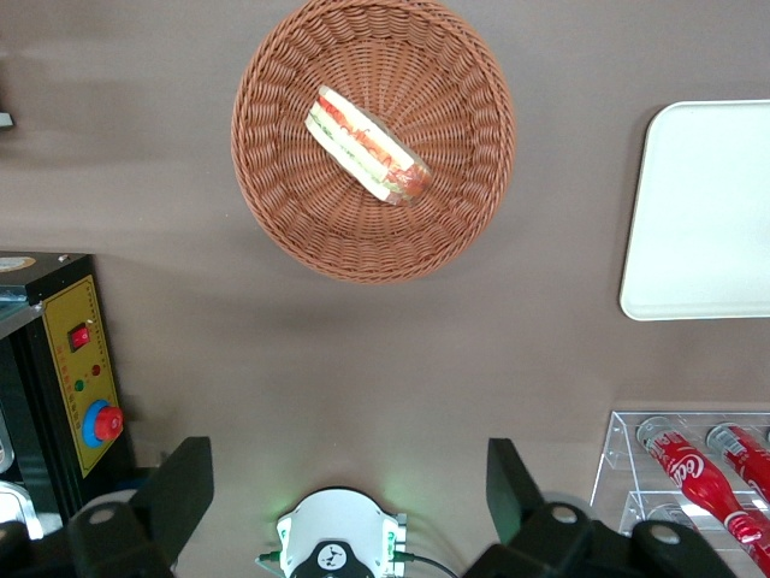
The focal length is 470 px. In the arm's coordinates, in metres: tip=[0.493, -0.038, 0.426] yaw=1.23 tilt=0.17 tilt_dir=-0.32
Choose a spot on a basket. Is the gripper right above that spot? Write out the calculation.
Basket: at (402, 59)
Going straight down, the gripper lands at: (374, 223)
Error right in the picture ≈ 0.033 m
Error up in the picture ≈ 0.176 m
Picture right, in the arm's axes = (cos(yaw), sin(yaw)) = (cos(1.23), sin(1.23)) = (0.334, 0.942)
Picture up, in the arm's axes = (-sin(yaw), cos(yaw)) = (-0.942, 0.334)
Move = error right × picture right + error up × picture up = 0.033 × (0.334, 0.942) + 0.176 × (-0.942, 0.334) = (-0.155, 0.090) m
New position = tip + move = (0.493, -0.038) + (-0.155, 0.090) = (0.338, 0.052) m
Distance to move = √((-0.155)² + 0.090²) = 0.179 m
Lined up (within 0.02 m)? 0.179 ≥ 0.02, so no
